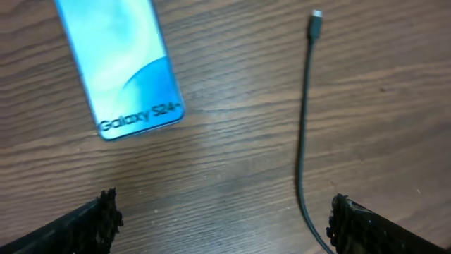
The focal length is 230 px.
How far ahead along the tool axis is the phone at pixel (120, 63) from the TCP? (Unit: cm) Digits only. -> 12.8
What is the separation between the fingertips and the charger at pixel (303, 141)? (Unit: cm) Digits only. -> 15.9
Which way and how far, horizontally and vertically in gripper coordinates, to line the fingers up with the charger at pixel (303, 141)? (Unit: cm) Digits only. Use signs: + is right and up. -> (7.9, -4.2)
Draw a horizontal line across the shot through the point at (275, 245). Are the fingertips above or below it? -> above
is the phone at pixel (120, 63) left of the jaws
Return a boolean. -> true
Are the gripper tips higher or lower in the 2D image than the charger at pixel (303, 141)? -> lower
